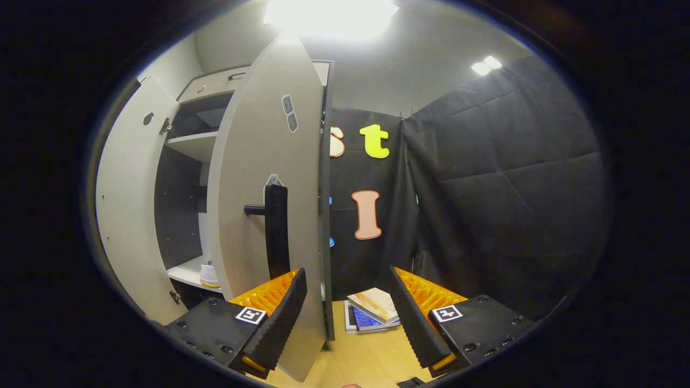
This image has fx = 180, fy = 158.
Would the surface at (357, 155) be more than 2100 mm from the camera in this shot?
no
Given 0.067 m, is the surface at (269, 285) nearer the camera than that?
no
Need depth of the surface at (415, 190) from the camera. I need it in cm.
Somewhere near 104 cm.
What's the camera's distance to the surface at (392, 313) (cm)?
That's 51 cm.
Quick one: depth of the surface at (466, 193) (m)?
I'd say 0.66 m.
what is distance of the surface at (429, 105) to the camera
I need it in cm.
Approximately 87 cm.
